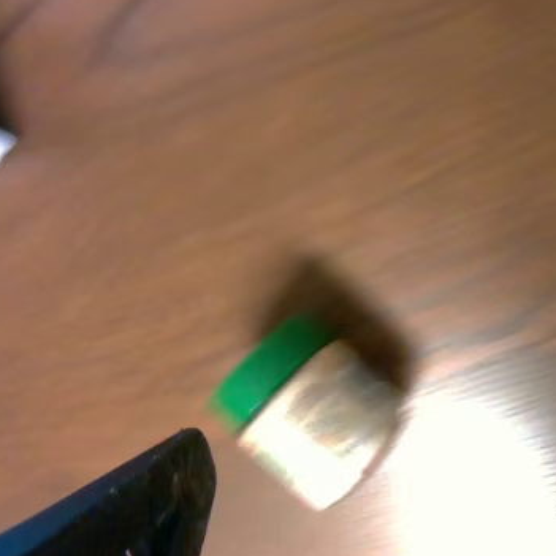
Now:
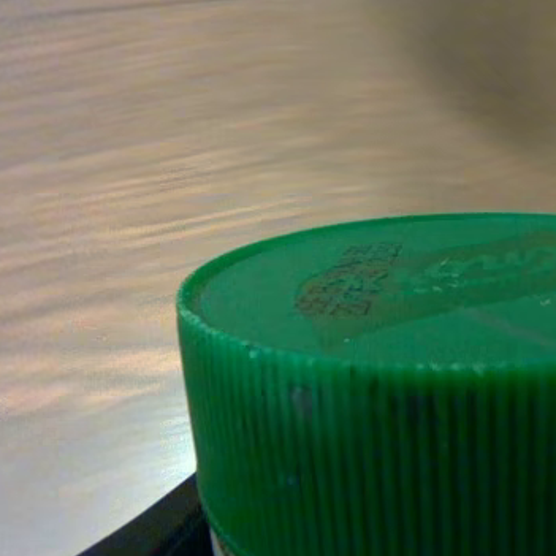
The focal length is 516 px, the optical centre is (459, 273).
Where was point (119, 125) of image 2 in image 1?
[248, 194]
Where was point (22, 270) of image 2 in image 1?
[195, 327]
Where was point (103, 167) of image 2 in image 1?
[241, 232]
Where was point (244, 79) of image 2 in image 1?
[343, 134]
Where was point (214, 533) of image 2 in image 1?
on the gripper
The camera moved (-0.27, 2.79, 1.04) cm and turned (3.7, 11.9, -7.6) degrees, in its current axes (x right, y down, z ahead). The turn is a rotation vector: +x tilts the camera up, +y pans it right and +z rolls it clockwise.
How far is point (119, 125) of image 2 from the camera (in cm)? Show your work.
In image 1: (248, 194)
Lens distortion: small
Without the rotation = (248, 194) rotated by (-3.7, -11.9, 7.6) degrees = (125, 183)
Shift in y = 183 - 125 = 58 px
Pixels from centre = 183 - 273 = -90 px
Depth = (focal length * move down - pixels from centre * move ahead) / shift = (516 * 2.79 - (-90) * 1.04) / 58 = (1439.64 - (-93.6)) / 58 = 1533.24 / 58 = 26.4 cm
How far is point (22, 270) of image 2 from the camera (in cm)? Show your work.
In image 1: (195, 327)
Lens distortion: too large to triangulate
Depth: about 26.2 cm
